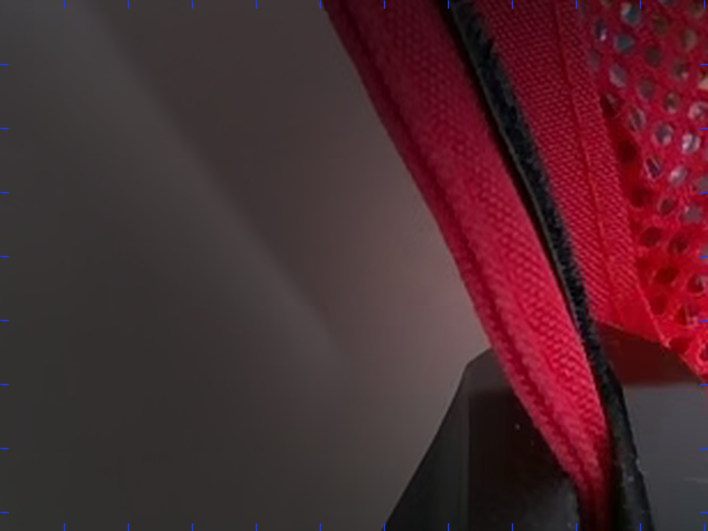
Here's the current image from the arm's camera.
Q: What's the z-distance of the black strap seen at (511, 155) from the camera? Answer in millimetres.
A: 71
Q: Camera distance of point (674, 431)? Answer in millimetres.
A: 65
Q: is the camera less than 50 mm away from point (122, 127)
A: no
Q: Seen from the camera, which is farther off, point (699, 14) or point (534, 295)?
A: point (699, 14)
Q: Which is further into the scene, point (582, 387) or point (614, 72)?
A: point (614, 72)
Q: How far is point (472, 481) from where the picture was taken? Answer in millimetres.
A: 63
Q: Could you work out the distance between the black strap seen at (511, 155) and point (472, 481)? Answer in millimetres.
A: 26
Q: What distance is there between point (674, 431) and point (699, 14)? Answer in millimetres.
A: 57
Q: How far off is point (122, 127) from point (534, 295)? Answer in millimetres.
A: 63
